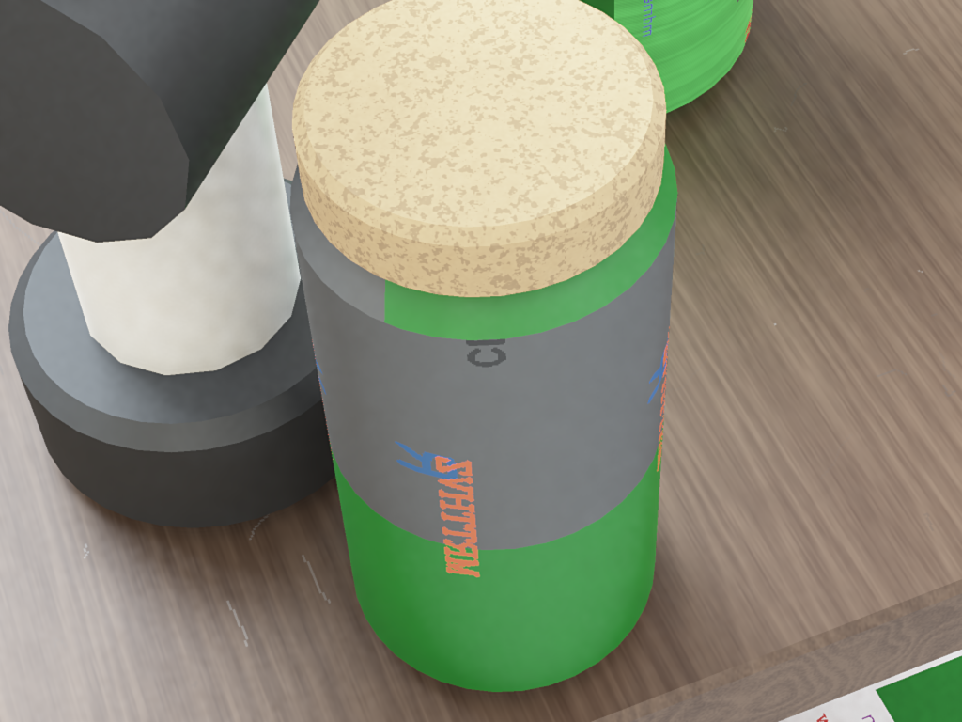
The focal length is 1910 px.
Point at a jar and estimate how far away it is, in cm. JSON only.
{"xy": [490, 325], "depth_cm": 28.2}
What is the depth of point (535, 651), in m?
0.36
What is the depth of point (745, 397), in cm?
41.6
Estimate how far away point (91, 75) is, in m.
0.30
